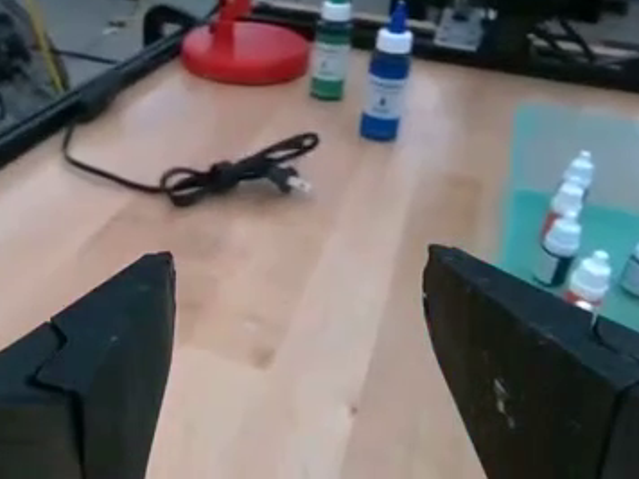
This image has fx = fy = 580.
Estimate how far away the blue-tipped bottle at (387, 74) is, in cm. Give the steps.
Real size ≈ 12.5 cm
Endpoints: (377, 141), (400, 1)
Size in pixels = √((400 - 377)² + (141 - 1)²) = 142 px
Distance from the camera = focal length × real size / size in pixels = 580 × 12.5 / 142 = 51.1 cm
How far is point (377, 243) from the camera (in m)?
0.406
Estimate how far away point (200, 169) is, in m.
0.481
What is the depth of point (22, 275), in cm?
36.4
